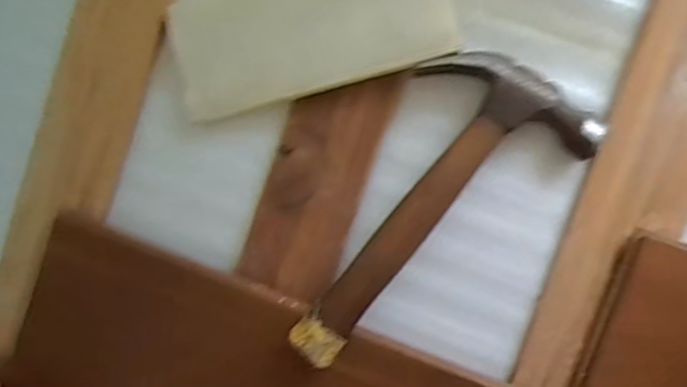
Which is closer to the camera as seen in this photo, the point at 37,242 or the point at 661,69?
the point at 661,69

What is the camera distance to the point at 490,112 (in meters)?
0.436

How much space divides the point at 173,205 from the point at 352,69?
18.5cm

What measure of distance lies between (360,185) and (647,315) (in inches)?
9.39

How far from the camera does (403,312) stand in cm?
45.9

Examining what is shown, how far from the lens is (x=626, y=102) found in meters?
0.439

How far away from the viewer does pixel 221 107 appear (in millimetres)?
474

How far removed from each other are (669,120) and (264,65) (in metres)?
0.324

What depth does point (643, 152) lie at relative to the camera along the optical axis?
0.433 meters

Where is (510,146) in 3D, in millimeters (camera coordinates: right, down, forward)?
(132, -37, 444)

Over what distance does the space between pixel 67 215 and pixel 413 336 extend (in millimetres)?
314

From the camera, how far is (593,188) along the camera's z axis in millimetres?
446

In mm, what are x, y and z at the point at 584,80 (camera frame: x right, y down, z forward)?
(193, -90, 447)

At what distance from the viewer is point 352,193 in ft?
1.549

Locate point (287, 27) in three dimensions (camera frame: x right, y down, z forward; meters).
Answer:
(-0.046, -0.138, 0.467)

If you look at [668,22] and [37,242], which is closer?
[668,22]

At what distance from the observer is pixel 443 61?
43.5cm

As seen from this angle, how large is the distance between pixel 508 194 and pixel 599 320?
0.395 feet

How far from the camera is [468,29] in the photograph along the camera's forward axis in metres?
0.442

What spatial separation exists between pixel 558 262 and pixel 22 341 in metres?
0.464
